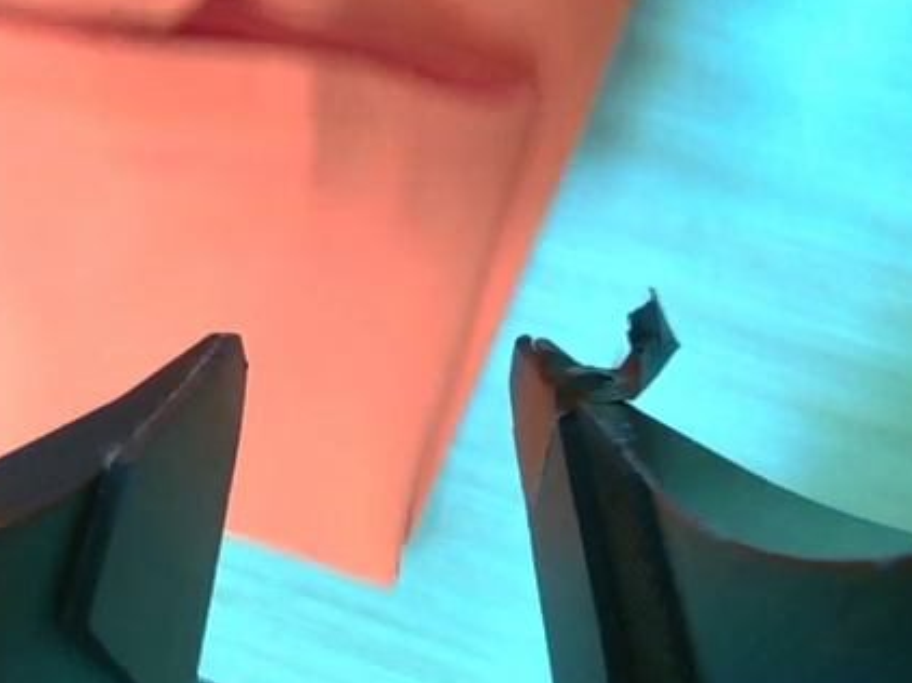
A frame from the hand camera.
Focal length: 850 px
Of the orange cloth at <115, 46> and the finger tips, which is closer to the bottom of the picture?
the finger tips

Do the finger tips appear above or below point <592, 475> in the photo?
above

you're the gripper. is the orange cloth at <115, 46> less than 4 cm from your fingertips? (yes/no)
no

